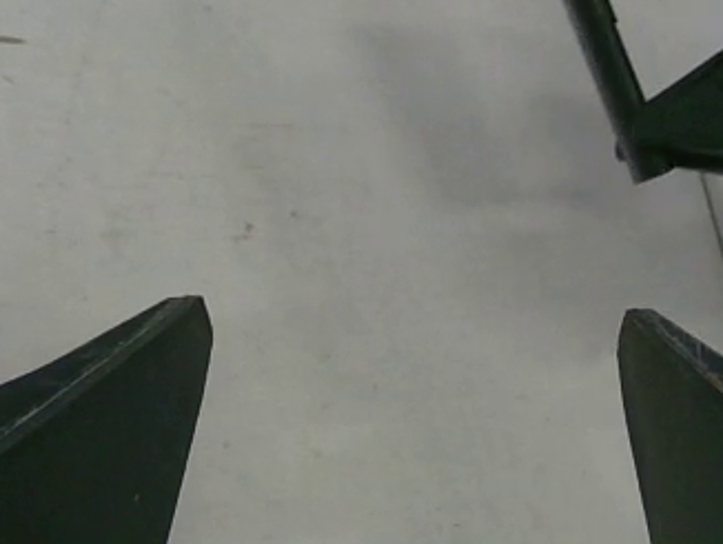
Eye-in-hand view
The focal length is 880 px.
The camera depth at the spot at pixel (371, 1) is 44.5cm.
The camera depth at the spot at pixel (207, 212) is 34.8cm.
The camera depth at the spot at pixel (125, 14) is 35.9cm.
The camera depth at the spot at pixel (229, 83) is 37.6cm.
The camera depth at the spot at pixel (225, 371) is 32.8cm.
The camera depth at the spot at pixel (247, 163) is 36.6cm.
The camera is separated from the spot at pixel (349, 374) by 35.7cm.
